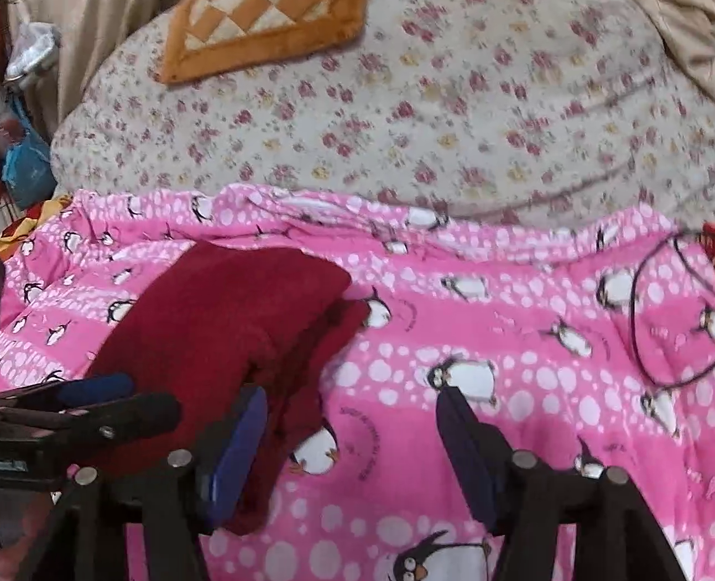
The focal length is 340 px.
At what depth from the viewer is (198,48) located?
1.463 feet

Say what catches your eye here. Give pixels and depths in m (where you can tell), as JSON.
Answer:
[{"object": "orange checked cushion", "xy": [264, 14]}, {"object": "cloth", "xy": [230, 318]}, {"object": "blanket", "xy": [529, 368], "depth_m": 0.226}]

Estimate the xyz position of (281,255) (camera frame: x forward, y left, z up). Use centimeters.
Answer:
(31.2, 7.1, 3.4)

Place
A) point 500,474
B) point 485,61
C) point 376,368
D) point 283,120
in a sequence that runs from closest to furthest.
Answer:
point 500,474 → point 376,368 → point 485,61 → point 283,120

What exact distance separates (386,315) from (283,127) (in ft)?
1.145

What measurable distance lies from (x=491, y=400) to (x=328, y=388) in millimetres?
115

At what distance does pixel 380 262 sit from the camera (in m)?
0.382

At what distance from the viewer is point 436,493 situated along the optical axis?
6.33 inches

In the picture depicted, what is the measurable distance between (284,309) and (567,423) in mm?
212

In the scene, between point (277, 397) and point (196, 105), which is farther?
point (196, 105)

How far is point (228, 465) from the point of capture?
6.9 cm

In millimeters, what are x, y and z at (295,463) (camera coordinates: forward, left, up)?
(184, 37, -105)

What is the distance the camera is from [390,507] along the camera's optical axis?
6.19 inches

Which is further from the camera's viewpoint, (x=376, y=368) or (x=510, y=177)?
(x=510, y=177)

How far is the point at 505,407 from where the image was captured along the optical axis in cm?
20.2

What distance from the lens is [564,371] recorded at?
21.9cm

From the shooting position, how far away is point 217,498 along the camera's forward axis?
0.195ft

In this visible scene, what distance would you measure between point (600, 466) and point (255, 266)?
313 mm
